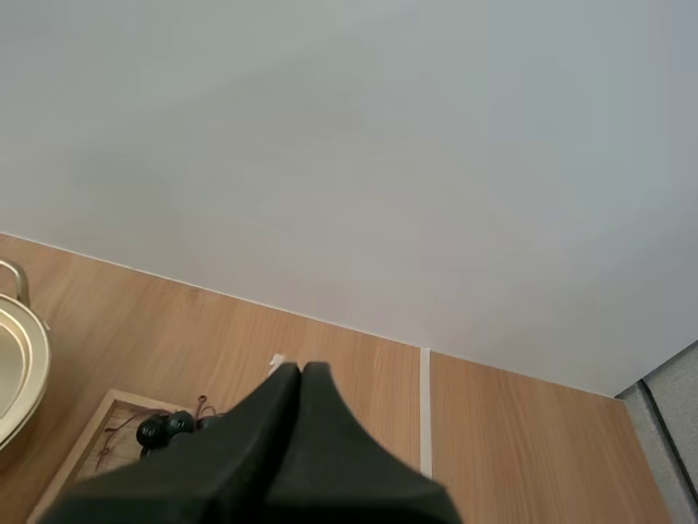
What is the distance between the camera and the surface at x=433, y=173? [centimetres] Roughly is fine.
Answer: The surface at x=433, y=173 sits about 35 centimetres away.
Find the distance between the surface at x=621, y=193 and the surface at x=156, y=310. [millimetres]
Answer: Somewhere around 452 millimetres.
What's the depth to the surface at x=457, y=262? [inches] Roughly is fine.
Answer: It's 16 inches away.
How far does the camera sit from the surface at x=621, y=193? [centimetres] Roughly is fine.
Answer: About 34 centimetres.
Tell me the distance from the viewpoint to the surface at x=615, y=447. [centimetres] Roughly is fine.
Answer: It's roughly 48 centimetres from the lens.
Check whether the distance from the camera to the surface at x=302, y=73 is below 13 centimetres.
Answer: nope
